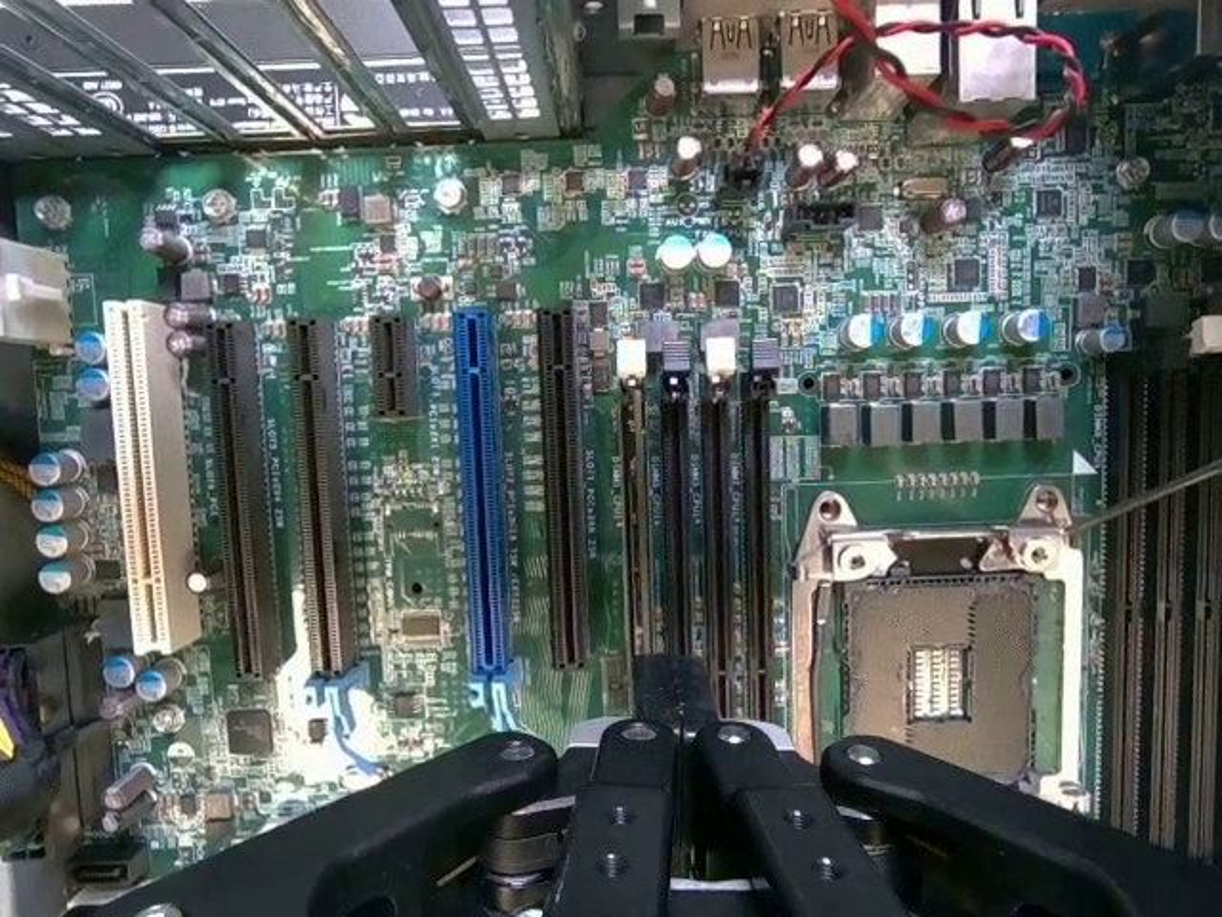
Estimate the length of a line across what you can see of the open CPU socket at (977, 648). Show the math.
Actual size ≈ 7.8 cm
Edges: (793, 651), (1083, 647)
Size in pixels = √((1083 − 793)² + (651 − 647)²) = 290 px
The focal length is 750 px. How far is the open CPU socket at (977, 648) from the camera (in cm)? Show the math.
Depth = focal length × actual size ÷ size in pixels = 750 × 7.8 ÷ 290 = 20.2 cm
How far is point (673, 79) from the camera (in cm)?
18.3
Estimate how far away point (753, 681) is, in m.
0.196
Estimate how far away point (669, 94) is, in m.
0.177
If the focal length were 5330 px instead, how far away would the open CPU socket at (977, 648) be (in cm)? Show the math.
Depth = focal length × actual size ÷ size in pixels = 5330 × 7.8 ÷ 290 = 143.4 cm
